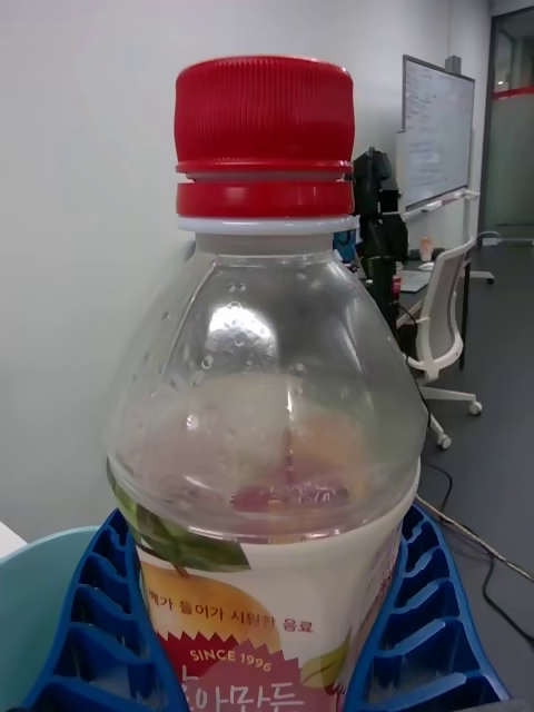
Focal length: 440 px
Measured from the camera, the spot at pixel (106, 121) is 1.474 metres away.
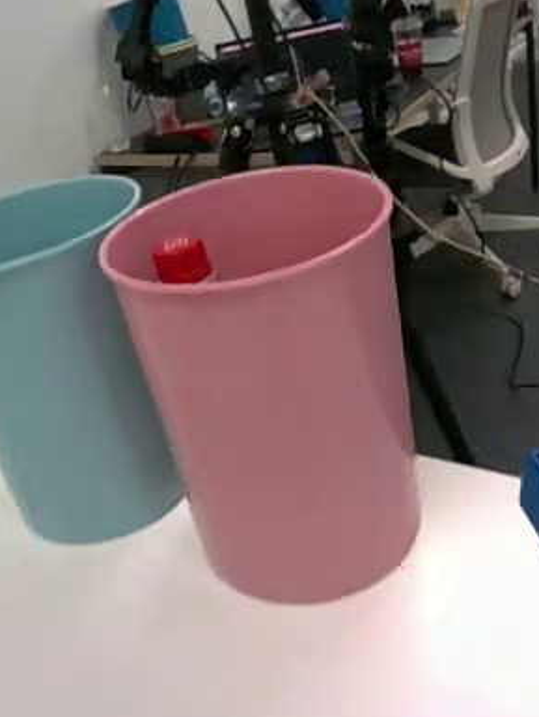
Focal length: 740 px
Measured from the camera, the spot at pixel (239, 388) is 0.370 metres away.
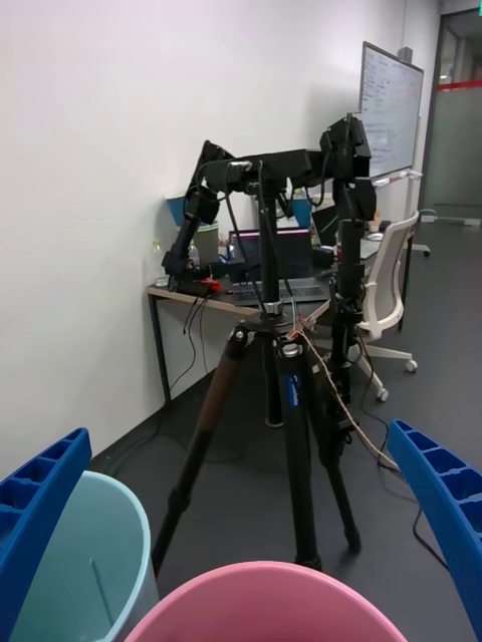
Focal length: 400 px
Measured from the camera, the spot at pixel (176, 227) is 1.904 metres away.
